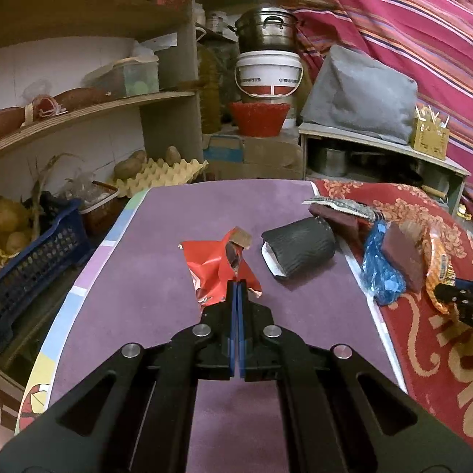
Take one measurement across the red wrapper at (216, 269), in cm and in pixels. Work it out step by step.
Physical size ≈ 3.8 cm
Edge pixels: (192, 277), (245, 262)
Apparent size = √((245 − 192)² + (277 − 262)²) = 55 px
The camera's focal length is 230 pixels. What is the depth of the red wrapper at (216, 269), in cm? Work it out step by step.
Depth = focal length × physical size / apparent size = 230 × 3.8 / 55 = 15.9 cm
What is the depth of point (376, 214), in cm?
24.0
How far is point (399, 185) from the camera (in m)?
0.434
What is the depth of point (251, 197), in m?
0.404
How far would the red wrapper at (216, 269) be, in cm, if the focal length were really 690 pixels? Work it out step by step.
Depth = focal length × physical size / apparent size = 690 × 3.8 / 55 = 47.7 cm
